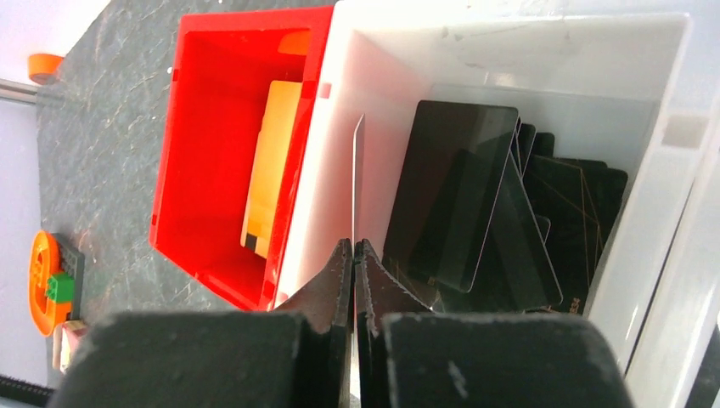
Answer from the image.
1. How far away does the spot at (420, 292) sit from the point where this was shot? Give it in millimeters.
186mm
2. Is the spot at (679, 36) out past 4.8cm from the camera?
yes
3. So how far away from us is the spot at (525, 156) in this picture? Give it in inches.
6in
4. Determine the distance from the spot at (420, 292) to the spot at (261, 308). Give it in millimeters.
78mm
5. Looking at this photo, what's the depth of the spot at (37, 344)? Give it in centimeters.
64cm
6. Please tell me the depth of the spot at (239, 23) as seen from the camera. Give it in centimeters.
18cm
